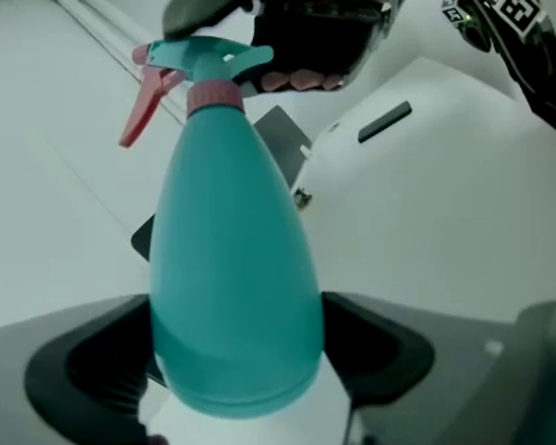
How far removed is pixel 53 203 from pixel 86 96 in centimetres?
47.3

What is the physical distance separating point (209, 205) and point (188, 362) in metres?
0.064

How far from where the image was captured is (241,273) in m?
0.074

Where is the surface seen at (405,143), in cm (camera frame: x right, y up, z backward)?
(27.3, 15.4, -40.5)

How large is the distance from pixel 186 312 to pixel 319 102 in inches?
40.61

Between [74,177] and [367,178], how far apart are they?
79.0 centimetres

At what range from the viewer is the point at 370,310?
0.082 meters

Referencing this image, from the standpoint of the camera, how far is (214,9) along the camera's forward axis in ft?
0.210

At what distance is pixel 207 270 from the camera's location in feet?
0.237

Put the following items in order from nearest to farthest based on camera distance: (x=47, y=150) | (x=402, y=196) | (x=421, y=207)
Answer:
(x=421, y=207), (x=402, y=196), (x=47, y=150)

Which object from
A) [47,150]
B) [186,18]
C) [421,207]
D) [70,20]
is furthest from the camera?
[70,20]

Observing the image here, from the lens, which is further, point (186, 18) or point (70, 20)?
point (70, 20)

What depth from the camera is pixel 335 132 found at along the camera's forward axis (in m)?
0.805

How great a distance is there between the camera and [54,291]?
33.3 cm

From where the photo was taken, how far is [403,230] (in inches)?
11.03

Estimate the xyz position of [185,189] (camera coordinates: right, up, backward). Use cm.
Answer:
(-3.7, 1.3, -7.7)

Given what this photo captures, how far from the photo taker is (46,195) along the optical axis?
36.0 cm

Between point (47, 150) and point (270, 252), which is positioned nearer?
point (270, 252)

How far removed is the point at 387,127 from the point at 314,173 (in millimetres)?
251

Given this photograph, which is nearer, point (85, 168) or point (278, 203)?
point (278, 203)

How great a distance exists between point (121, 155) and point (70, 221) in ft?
0.965

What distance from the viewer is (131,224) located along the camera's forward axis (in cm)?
53.5

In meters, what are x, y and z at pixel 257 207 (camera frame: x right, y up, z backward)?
(-0.008, 0.006, -0.080)
